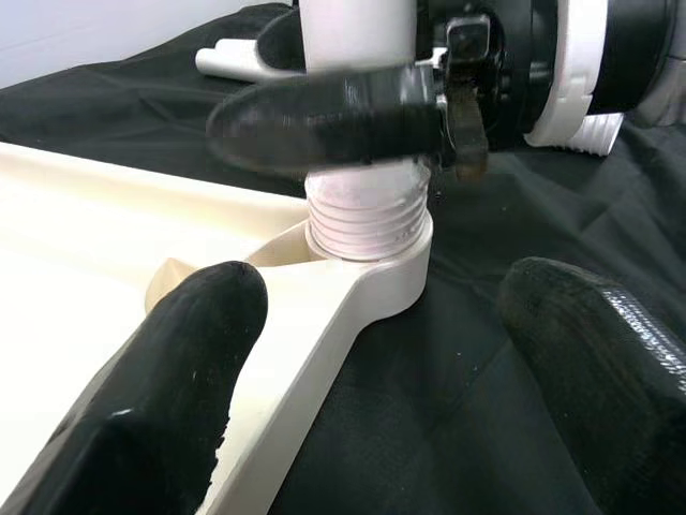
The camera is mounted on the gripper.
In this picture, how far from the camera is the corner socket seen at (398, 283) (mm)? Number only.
187

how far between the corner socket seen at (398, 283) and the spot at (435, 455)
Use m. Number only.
0.068

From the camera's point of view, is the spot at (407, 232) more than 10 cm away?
yes

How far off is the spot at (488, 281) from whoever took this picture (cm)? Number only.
21.4

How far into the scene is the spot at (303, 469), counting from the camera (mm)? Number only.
150

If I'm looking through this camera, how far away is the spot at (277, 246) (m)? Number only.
0.194

